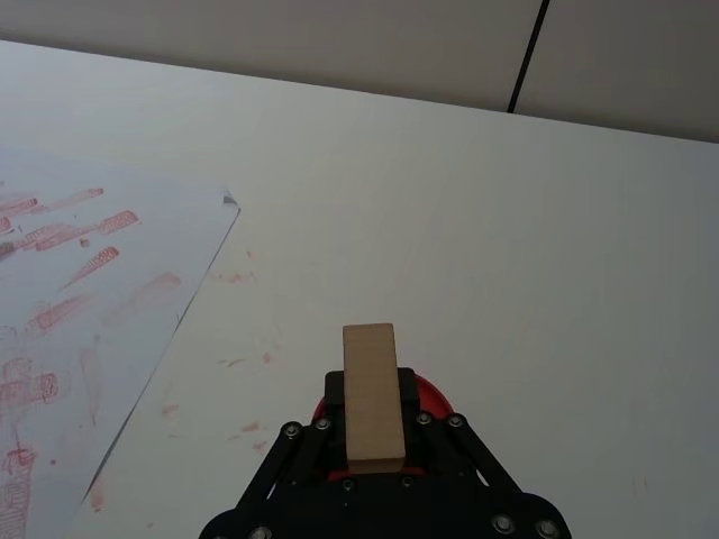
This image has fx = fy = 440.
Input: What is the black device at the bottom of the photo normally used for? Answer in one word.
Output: Gripping
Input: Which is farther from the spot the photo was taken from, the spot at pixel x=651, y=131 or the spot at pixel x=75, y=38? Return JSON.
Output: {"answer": "spot at pixel x=75, y=38"}
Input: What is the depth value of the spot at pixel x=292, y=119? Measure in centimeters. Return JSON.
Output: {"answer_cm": 32.0}
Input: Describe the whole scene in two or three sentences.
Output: A black robot gripper holds a light wooden block over a white table, with something red visible behind the block. On the left lies a sheet of white paper covered in reddish smudges and marks, and a few similar marks are on the table itself. A plain pale surface with a dark line runs along the top of the view.
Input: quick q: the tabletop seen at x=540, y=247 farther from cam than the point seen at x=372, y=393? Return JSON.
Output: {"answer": true}
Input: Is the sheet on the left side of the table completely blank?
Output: No, it has reddish marks on it.
